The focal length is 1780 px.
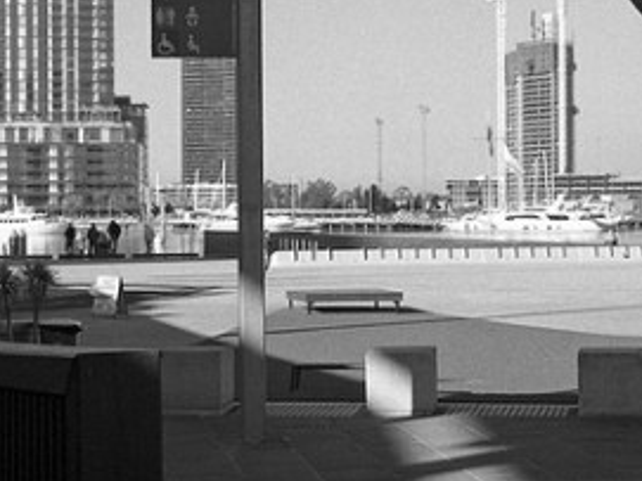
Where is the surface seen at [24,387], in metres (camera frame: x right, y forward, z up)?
(-1.40, 8.52, -0.70)

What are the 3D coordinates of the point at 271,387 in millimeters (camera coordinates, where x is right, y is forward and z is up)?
(-524, 18908, -1553)

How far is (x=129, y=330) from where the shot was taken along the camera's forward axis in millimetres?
28800

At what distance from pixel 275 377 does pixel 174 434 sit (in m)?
5.28

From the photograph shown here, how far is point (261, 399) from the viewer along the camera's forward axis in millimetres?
13840

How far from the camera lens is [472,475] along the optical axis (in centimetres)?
1219

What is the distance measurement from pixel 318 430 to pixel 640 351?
3.14 metres

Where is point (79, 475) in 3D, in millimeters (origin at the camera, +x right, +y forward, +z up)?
(-1080, 8048, -1050)

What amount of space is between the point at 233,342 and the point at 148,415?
1785 cm

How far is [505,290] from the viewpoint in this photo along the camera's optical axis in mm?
42453

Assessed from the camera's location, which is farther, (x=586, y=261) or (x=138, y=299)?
(x=586, y=261)

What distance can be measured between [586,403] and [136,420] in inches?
327

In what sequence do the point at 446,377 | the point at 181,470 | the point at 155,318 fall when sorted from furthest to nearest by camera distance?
the point at 155,318, the point at 446,377, the point at 181,470

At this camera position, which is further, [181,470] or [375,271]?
[375,271]

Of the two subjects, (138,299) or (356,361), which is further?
(138,299)

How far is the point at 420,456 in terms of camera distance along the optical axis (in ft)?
43.4

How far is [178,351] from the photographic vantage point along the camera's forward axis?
16.3 m

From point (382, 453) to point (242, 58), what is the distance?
128 inches

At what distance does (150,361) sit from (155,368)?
5 centimetres

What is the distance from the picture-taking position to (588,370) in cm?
1573

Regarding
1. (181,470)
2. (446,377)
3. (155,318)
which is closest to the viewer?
(181,470)

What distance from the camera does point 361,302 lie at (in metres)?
35.1

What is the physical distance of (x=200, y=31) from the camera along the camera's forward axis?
1401 cm
